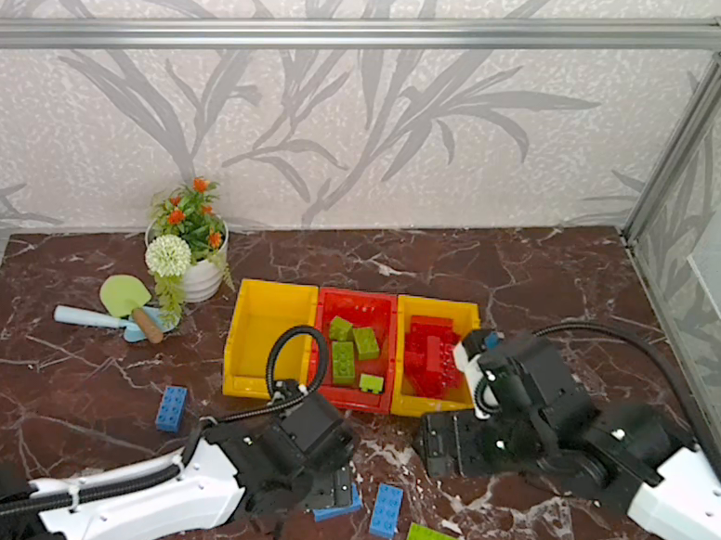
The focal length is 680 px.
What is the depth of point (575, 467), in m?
0.53
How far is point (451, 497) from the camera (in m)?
0.92
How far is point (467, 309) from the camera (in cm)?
102.4
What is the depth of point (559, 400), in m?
0.58
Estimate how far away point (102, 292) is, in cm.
113.8
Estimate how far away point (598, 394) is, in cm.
101.9
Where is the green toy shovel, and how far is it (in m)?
(123, 297), 1.135 m
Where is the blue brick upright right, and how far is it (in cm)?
(383, 523), 88.1 cm
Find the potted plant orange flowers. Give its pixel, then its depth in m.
(187, 248), 1.008 m
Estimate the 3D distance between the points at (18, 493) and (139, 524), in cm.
9.2
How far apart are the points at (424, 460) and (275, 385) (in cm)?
18.3
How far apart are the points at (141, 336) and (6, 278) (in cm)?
28.7
